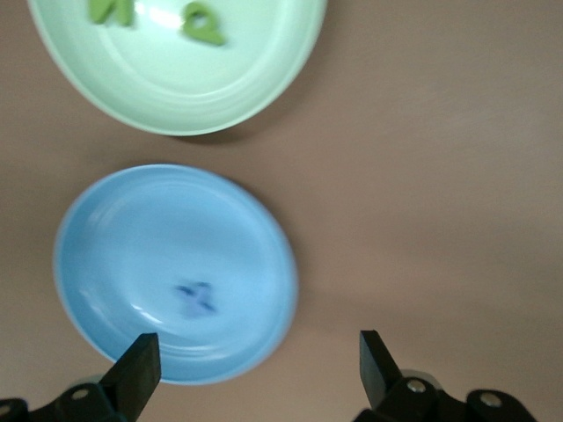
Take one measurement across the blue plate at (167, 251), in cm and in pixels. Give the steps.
Physical span ~ 20.2 cm
Edge pixels: (61, 226), (291, 318)
Apparent span = sqrt((291 - 61)**2 + (318 - 226)**2) = 248 px
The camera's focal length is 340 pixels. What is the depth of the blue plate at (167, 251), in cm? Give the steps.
Depth = focal length * physical span / apparent span = 340 * 20.2 / 248 = 27.7 cm
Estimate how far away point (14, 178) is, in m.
0.290
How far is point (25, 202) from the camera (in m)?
0.295
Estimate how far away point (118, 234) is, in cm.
29.2
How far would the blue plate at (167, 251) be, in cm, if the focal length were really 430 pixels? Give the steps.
Depth = focal length * physical span / apparent span = 430 * 20.2 / 248 = 35.0 cm
